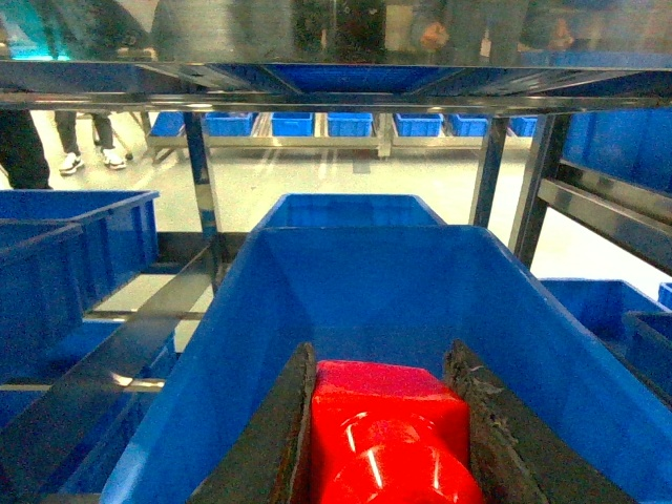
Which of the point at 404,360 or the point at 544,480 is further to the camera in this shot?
the point at 404,360

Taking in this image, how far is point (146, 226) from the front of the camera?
0.932 metres

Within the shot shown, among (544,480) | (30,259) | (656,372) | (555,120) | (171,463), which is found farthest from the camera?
(555,120)

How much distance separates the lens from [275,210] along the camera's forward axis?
0.879 m

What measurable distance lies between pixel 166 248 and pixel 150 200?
12.0 cm

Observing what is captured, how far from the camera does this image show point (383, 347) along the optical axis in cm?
61.2

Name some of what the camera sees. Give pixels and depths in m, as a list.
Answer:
- red block (389,437): 0.073 m

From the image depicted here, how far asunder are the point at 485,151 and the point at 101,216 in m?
0.804

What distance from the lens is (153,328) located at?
2.264 ft

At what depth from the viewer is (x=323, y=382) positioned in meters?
0.085

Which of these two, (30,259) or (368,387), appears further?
(30,259)

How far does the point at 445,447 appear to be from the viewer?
0.073 metres

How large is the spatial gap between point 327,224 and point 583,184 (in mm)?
563

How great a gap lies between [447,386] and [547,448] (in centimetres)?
2.6

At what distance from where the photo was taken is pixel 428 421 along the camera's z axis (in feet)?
0.254

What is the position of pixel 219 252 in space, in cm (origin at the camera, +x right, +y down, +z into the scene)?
(-29.5, -2.4, 103.0)

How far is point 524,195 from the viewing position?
96.8 cm

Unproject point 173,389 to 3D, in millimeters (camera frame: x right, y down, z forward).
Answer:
(-116, 88, 292)
